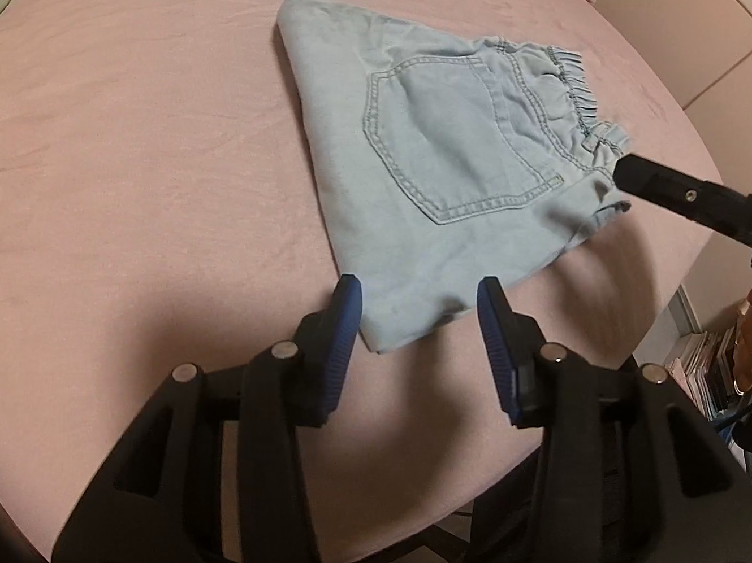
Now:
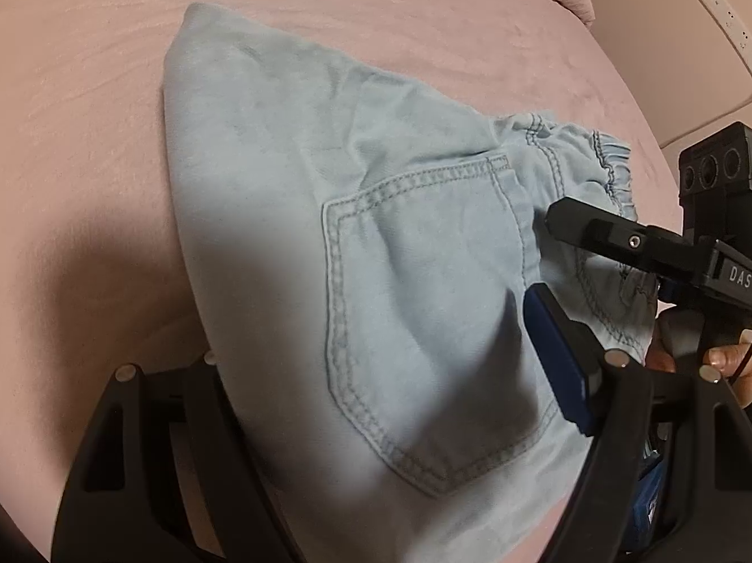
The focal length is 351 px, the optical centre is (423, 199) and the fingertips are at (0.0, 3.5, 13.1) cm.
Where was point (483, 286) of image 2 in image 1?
[460, 106]
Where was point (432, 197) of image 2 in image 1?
[428, 66]
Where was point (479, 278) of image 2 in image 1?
[458, 102]
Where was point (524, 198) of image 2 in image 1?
[493, 78]
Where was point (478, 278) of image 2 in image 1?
[457, 102]
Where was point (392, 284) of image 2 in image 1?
[408, 106]
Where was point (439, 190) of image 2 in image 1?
[433, 64]
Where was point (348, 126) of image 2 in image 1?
[379, 40]
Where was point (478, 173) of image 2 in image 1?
[460, 63]
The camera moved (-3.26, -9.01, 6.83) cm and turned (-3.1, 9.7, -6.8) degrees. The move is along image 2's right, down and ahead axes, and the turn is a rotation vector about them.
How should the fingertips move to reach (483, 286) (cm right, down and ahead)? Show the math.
Same point in image 1: (460, 106)
Lens distortion: small
Corrected for the turn = (460, 106) rotated by (3.1, -9.7, 6.8) degrees = (413, 88)
Shift in y = 88 - 286 = -198 px
Pixels from centre = 88 - 199 = -111 px
Depth = (focal length * move down - pixels from centre * move ahead) / shift = (351 * (-9.01) - (-111) * 6.83) / (-198) = (-3162.51 - (-758.13)) / (-198) = -2404.38 / (-198) = 12.1 cm
Right of the camera = (x - centre x) * depth / focal length = (483 - 423) * 12.1 / 351 = 2.1 cm
Down from the camera = (y - centre y) * depth / focal length = (286 - 199) * 12.1 / 351 = 3.0 cm
Offset = (right, down, depth) - fingertips = (2.1, 3.0, 12.1) - (0.0, 3.5, 13.1) = (2.1, -0.5, -1.0) cm
Would the fingertips close on that exact spot? maybe
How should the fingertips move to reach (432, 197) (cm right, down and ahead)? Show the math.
Same point in image 1: (428, 66)
Lens distortion: too large to triangulate
Depth ≈ 11.5 cm
Right of the camera = (x - centre x) * depth / focal length = (432 - 423) * 11.5 / 351 = 0.3 cm
Down from the camera = (y - centre y) * depth / focal length = (197 - 199) * 11.5 / 351 = -0.1 cm
Offset = (right, down, depth) - fingertips = (0.3, -0.1, 11.5) - (0.0, 3.5, 13.1) = (0.3, -3.6, -1.6) cm
Would the fingertips close on that exact spot? no
